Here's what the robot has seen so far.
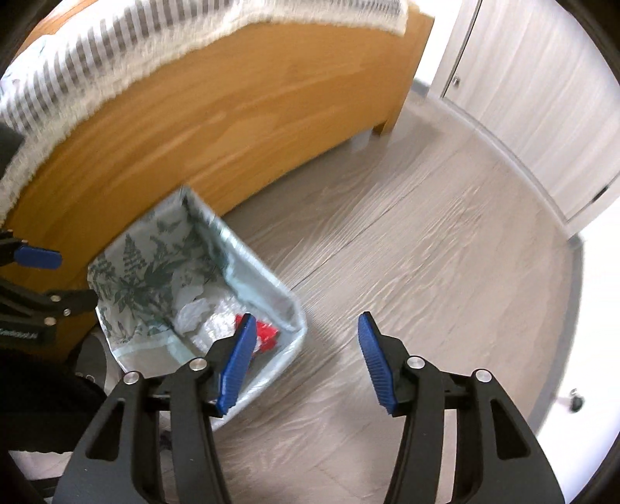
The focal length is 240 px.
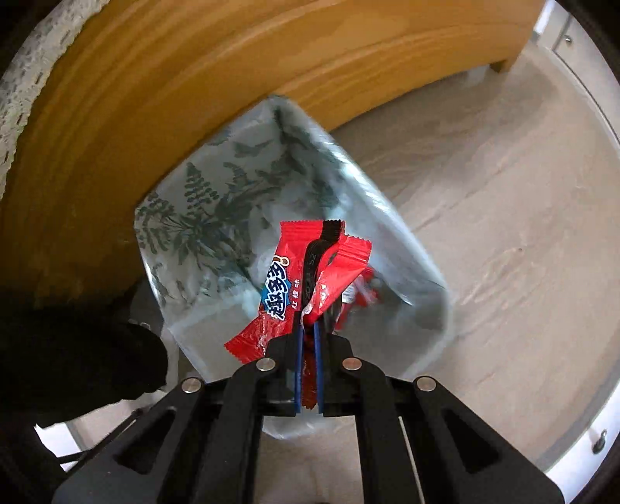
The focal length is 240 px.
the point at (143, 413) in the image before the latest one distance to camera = 52 mm
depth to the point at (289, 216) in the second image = 355 mm
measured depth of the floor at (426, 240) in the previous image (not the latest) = 525 mm
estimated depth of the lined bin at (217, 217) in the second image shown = 331 mm
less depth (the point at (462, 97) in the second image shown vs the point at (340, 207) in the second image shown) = the point at (340, 207) in the second image shown
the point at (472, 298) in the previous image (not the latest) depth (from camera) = 471 mm
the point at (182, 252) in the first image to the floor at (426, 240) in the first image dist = 531 mm
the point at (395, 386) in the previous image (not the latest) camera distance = 71 mm
